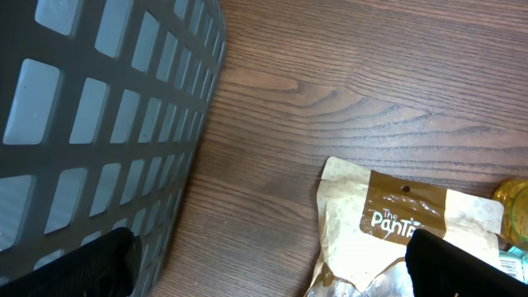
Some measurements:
If this photo were rotated 90 degrees clockwise, would the bottle at 510,194 end up above or below the packet at 374,206? Answer: Below.
A list of the two items meant to run from left to right was accidentally written right to left. Which item heads that mistaken list, the bottle at 510,194 or the packet at 374,206? Answer: The bottle.
To drag the grey plastic basket at 112,62 toward the middle of the image, which side of it do you hold, right or left? Answer: Right.
